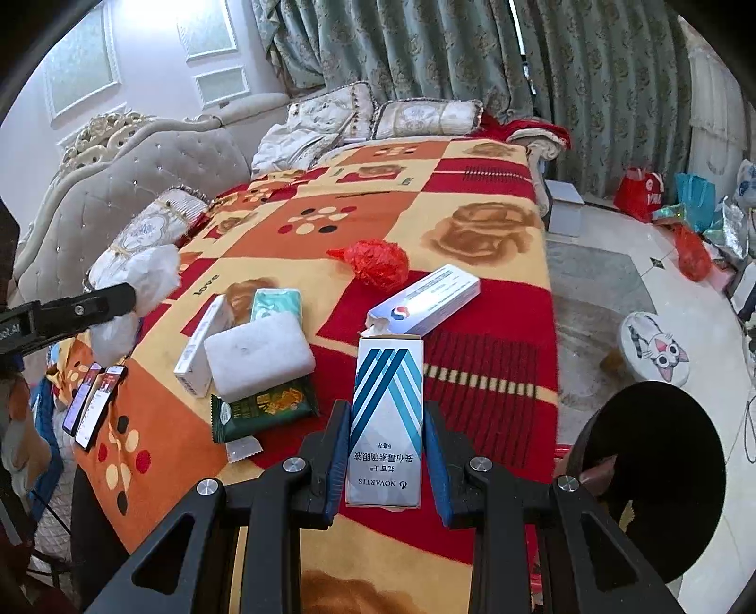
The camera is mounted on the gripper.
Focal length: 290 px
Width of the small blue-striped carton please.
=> around 2.7 cm
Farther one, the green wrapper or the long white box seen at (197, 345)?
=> the long white box
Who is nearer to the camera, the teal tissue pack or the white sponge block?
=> the white sponge block
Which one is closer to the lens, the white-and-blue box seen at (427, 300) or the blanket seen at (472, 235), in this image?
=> the white-and-blue box
